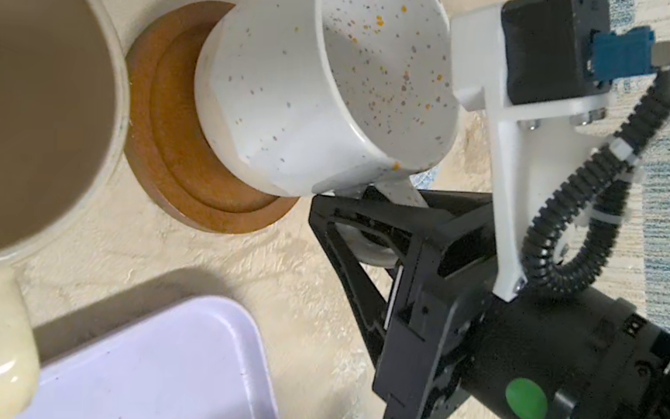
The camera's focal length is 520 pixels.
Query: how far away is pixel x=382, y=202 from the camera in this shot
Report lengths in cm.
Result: ~21.7 cm
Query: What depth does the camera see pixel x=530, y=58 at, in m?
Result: ~0.153 m
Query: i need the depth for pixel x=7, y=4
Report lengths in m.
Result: ~0.166 m
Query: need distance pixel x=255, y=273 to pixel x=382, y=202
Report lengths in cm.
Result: ~11.1 cm
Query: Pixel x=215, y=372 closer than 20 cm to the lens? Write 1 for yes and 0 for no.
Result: 0
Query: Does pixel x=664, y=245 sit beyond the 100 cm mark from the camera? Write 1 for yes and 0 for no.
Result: 0
